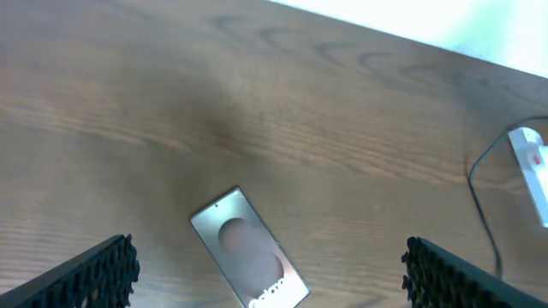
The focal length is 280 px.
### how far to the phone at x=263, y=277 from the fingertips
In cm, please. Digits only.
27.3

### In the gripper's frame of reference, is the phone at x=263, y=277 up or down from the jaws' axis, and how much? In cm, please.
down by 21.4

